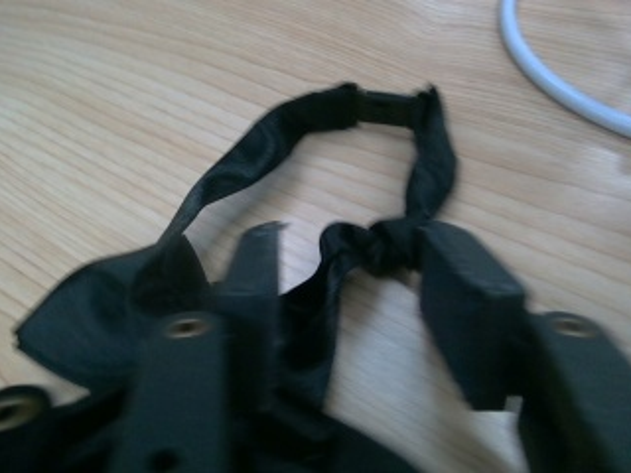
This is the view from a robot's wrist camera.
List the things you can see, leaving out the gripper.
A black satin fabric strap that looks like a bow tie and part of a pale cable, on a light wood-grain surface.
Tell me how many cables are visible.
One
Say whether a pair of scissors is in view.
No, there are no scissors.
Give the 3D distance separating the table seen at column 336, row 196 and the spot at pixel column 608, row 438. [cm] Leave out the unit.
9.3
